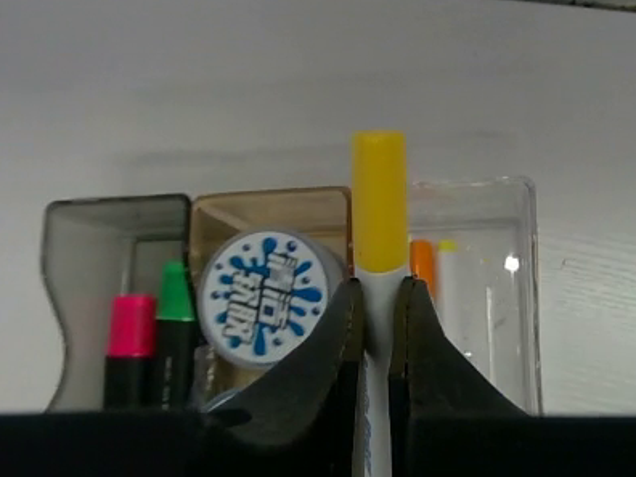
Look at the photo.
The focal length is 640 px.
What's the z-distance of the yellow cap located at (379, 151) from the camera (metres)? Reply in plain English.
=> Looking through the camera, the yellow cap located at (379, 151) is about 0.133 m away.
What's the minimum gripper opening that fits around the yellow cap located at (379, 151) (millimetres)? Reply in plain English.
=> To grasp the yellow cap located at (379, 151), the gripper must open about 11 mm.
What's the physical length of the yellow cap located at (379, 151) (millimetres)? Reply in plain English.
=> The overall length of the yellow cap located at (379, 151) works out to 29 mm.
